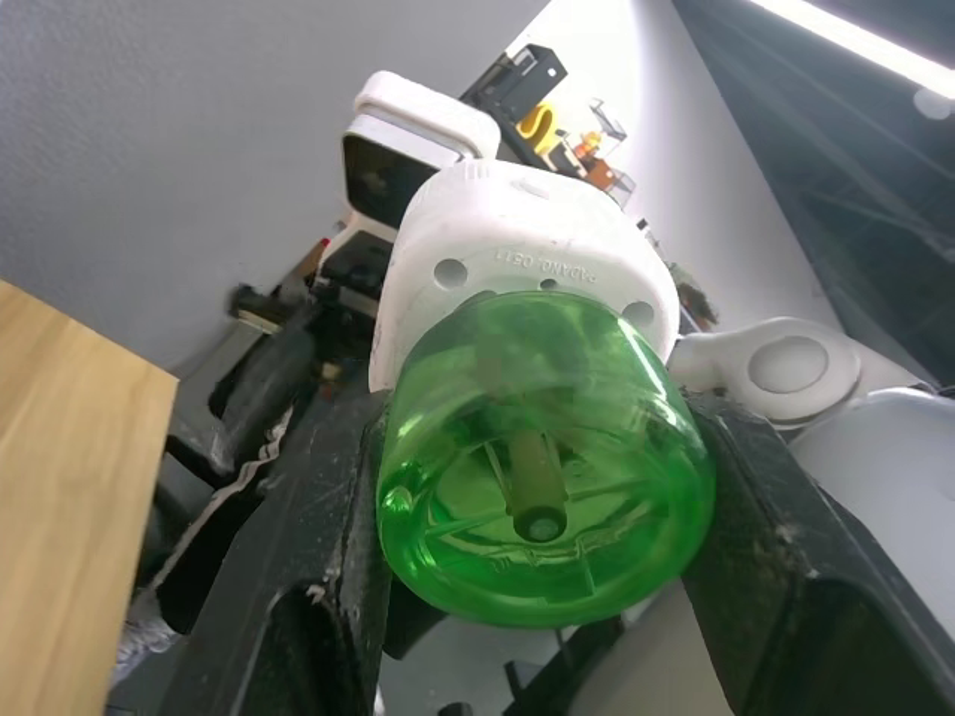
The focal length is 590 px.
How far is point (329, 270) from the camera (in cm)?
21.8
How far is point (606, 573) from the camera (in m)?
0.08
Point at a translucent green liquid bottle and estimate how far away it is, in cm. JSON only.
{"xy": [545, 484], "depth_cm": 7.0}
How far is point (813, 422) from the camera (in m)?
0.26
